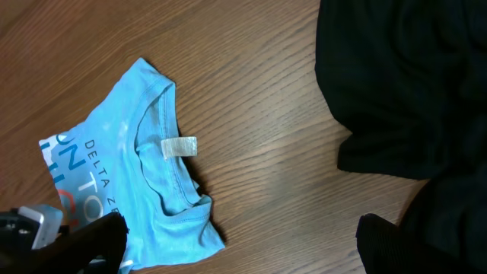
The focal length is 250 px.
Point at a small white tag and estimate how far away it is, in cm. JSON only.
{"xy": [179, 147], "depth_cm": 33.7}
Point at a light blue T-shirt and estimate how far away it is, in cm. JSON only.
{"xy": [114, 175], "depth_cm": 34.7}
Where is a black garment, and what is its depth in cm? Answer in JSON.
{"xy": [401, 48], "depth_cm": 26.1}
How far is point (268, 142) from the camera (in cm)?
32.1
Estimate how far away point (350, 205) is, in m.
0.298
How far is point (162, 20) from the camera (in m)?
0.349
